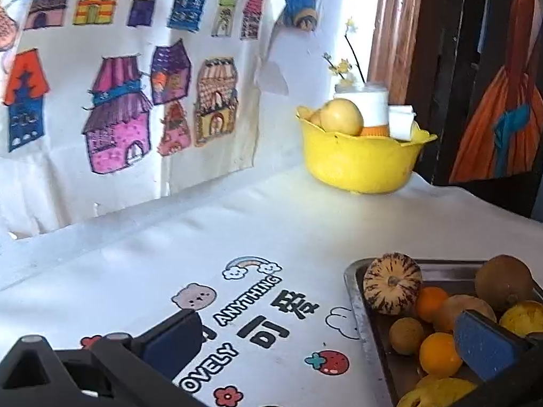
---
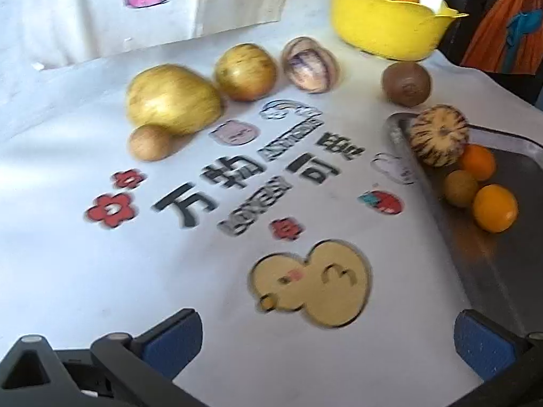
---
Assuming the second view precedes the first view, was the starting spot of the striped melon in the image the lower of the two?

no

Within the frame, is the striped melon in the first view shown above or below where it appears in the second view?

below

